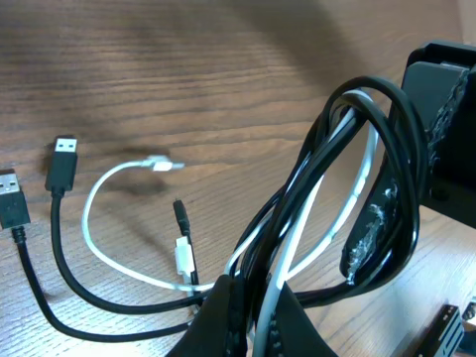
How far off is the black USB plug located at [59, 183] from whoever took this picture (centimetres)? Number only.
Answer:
21.6
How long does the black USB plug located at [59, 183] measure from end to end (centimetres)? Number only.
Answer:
3.9
